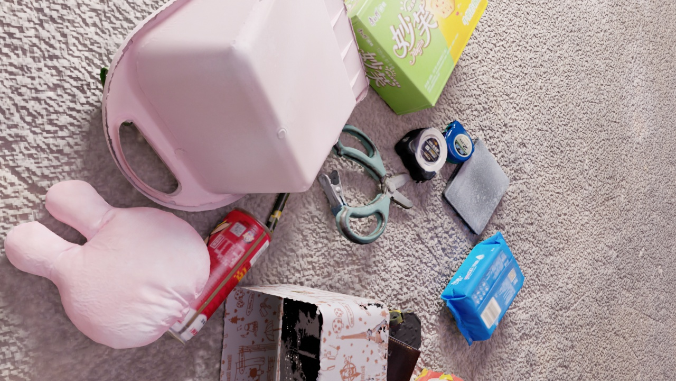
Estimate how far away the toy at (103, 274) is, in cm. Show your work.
Edges: (49, 188), (181, 319)
True size ≈ 15.9 cm
Size in the image = √((181 - 49)² + (319 - 188)²) = 186 px
Focal length ≈ 480 px
Distance from the camera = focal length · true size / size in the image = 480 · 15.9 / 186 = 41.0 cm
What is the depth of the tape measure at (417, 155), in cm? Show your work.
Edges: (408, 131), (434, 175)
True size ≈ 7.1 cm
Size in the image = √((434 - 408)² + (175 - 131)²) = 51 px
Distance from the camera = focal length · true size / size in the image = 480 · 7.1 / 51 = 66.8 cm
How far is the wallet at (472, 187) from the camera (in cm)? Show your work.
Edges: (476, 139), (479, 234)
True size ≈ 14.6 cm
Size in the image = √((479 - 476)² + (234 - 139)²) = 95 px
Distance from the camera = focal length · true size / size in the image = 480 · 14.6 / 95 = 73.8 cm
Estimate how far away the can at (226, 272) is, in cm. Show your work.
Edges: (259, 220), (170, 333)
True size ≈ 14.1 cm
Size in the image = √((259 - 170)² + (333 - 220)²) = 144 px
Distance from the camera = focal length · true size / size in the image = 480 · 14.1 / 144 = 47.0 cm
